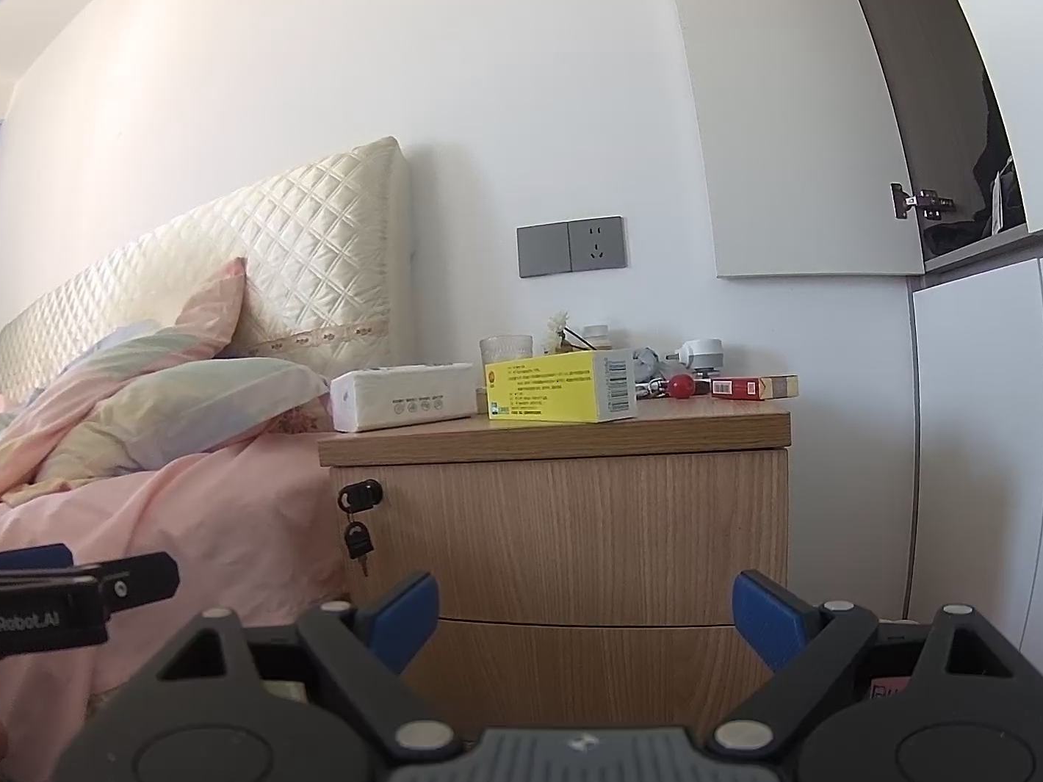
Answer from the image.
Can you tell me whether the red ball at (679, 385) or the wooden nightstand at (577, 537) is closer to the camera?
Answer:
wooden nightstand
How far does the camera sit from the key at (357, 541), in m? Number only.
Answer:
0.438
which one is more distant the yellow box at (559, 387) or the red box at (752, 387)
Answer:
red box
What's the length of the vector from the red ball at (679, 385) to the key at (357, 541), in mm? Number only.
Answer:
382
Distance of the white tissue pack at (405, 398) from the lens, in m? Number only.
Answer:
0.510
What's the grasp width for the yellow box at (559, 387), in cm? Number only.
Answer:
5.3
